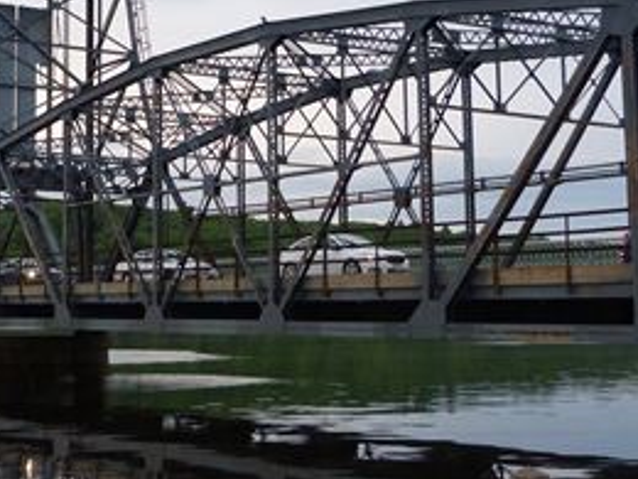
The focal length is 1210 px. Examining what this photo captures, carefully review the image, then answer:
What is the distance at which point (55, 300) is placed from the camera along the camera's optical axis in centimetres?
4677

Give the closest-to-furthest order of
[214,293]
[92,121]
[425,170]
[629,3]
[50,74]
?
[629,3] → [425,170] → [214,293] → [92,121] → [50,74]

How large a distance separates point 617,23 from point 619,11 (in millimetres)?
264

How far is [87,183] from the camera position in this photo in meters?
56.5

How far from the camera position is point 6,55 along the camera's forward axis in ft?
198

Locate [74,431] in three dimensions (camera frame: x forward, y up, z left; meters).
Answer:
(35.32, -5.63, 7.16)

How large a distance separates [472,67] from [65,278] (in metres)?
20.1

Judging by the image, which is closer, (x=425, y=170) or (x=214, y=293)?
(x=425, y=170)

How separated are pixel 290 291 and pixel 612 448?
902cm

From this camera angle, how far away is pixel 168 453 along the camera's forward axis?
3031 centimetres

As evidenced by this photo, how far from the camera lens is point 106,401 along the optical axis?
45.6 metres

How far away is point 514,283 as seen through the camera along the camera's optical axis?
27748mm

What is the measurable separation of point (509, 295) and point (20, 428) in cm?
1611

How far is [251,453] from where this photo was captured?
99.3ft

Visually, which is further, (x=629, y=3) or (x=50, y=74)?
(x=50, y=74)

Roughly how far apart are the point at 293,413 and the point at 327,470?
13.6 metres

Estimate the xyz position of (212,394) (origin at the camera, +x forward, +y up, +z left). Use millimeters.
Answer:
(49518, -6257, 4370)

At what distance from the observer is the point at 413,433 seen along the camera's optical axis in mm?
35516

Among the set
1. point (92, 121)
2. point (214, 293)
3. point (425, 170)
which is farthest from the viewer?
point (92, 121)

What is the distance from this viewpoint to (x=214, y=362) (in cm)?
7586

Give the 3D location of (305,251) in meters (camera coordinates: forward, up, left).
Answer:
(33.72, -0.32, 0.41)

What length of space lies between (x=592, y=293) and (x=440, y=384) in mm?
31523

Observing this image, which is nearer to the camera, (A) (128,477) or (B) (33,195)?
(A) (128,477)
